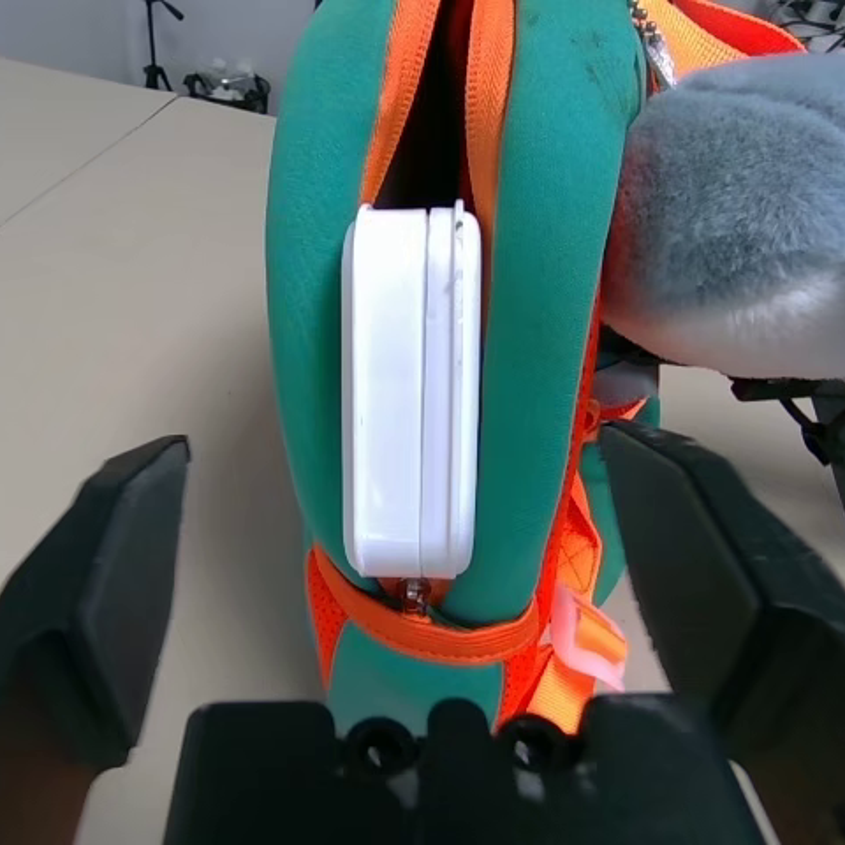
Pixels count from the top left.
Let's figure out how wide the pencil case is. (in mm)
30 millimeters
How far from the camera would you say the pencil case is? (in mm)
Roughly 151 millimeters from the viewpoint.
